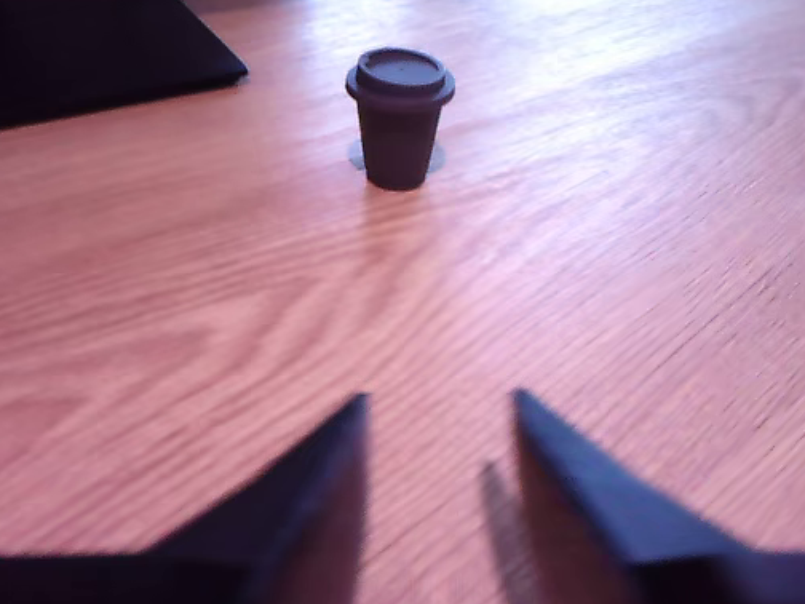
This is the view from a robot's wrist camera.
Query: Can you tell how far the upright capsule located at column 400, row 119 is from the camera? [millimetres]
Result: It's about 235 mm away.
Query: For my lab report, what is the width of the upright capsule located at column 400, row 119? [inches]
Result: It measures about 1.1 in.
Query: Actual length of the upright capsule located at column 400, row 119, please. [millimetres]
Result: About 47 mm, I think.
